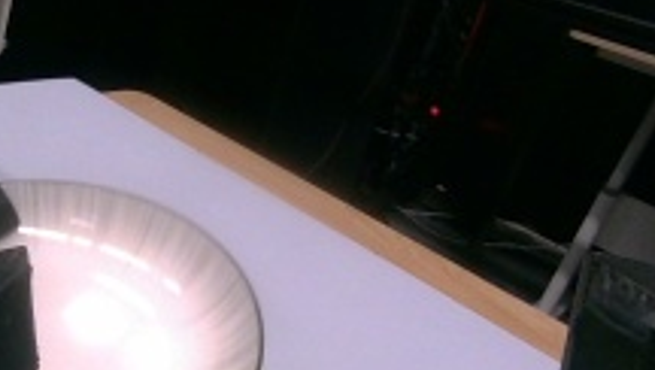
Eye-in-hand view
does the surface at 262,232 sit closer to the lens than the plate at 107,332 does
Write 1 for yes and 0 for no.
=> 0
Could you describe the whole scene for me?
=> A pale round plate with a ridged rim reflects bright light on a white sheet-like surface, which covers most of a table with a light wood edge. Beyond the table it is very dark, with a small red light and some faint cables or wires. Dark gripper parts show at the left and right edges, and a grey metal leg is visible on the right.
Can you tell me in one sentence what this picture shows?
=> A round, shiny plate sits on a white surface on a wood-edged table, with a dark area behind it.
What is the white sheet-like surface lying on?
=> A table with a light wood edge
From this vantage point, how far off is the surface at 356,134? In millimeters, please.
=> approximately 1665 millimetres
